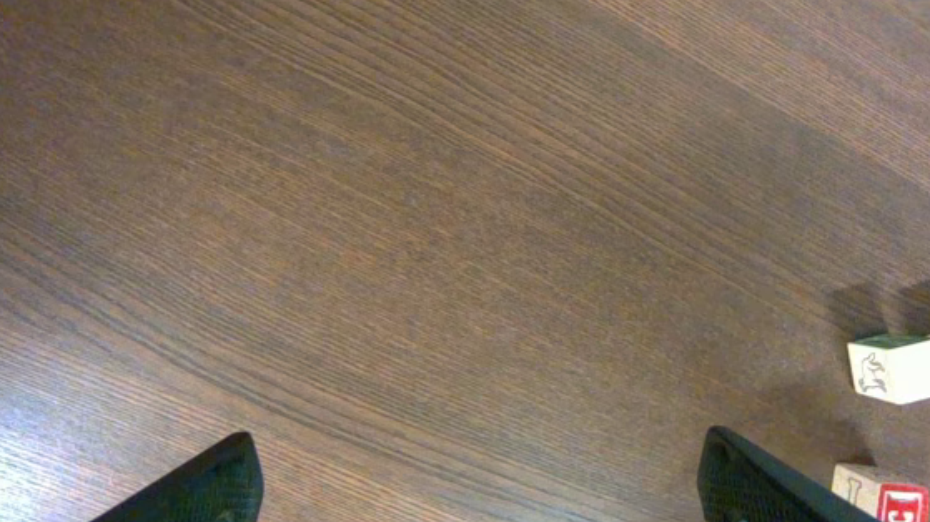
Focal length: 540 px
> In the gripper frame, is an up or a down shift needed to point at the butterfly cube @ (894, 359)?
Move down.
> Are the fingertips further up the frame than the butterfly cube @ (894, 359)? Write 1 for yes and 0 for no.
0.
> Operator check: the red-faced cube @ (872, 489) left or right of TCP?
Right, that's it.
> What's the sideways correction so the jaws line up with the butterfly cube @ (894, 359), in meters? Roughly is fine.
Maybe 0.22 m right.
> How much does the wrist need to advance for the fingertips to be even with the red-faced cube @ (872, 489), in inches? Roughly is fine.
Roughly 5 in.
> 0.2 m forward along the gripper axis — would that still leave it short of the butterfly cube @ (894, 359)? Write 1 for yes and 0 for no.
0
